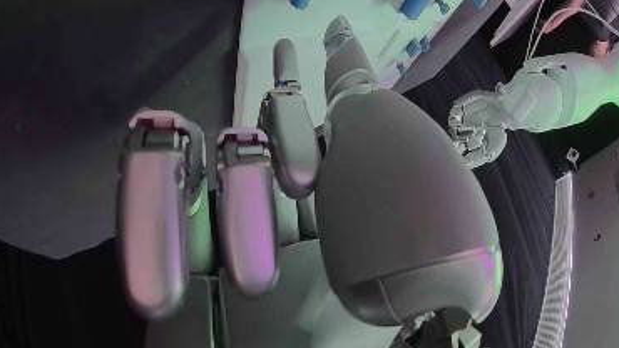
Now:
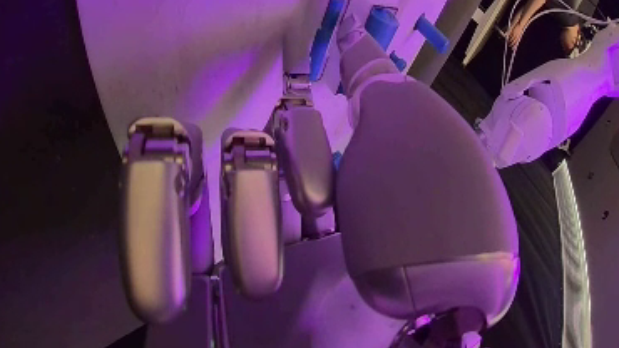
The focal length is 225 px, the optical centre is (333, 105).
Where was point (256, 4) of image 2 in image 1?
out of view
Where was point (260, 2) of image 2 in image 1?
out of view
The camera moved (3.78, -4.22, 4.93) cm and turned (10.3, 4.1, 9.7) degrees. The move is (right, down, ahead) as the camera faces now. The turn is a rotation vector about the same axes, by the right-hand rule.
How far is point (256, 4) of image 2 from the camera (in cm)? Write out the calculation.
Match in image 1: out of view, so can't triangulate
Depth by eye: about 10.1 cm
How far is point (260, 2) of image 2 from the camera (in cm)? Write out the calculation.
Match in image 1: out of view, so can't triangulate
Depth by eye: about 10.2 cm
